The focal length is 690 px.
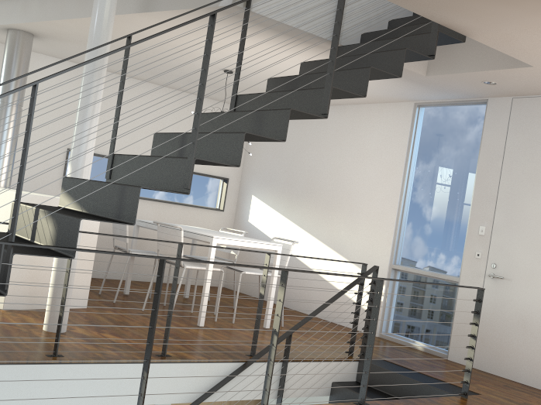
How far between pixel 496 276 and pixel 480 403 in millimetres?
1358

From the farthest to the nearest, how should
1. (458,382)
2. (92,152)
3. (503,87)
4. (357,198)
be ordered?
(357,198) → (503,87) → (458,382) → (92,152)

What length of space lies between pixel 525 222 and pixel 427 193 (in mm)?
1064

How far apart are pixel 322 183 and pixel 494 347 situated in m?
2.58

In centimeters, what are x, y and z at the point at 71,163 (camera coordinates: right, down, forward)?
(-128, -25, 442)

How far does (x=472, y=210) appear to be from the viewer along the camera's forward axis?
224 inches

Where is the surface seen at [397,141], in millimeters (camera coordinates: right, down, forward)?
(1188, -573, 6465)

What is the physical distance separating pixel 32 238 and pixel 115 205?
0.46 meters

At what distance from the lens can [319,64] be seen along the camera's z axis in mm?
4414

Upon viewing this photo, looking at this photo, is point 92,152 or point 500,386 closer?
point 92,152

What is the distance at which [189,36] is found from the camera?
5204mm

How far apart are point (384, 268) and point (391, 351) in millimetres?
967

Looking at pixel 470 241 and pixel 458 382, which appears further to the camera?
pixel 470 241

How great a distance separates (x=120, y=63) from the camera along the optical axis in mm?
6730

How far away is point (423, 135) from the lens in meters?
6.31

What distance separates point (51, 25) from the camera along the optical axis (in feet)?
18.1

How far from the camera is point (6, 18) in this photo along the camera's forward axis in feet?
18.9

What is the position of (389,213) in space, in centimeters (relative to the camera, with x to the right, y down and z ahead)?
(111, 10, 642)

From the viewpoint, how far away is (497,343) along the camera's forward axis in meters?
5.34

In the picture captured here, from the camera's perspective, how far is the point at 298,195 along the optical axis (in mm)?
7506

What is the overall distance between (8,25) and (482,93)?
3.98 m

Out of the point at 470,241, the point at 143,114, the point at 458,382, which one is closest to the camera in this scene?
the point at 458,382

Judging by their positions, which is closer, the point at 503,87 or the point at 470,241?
the point at 503,87
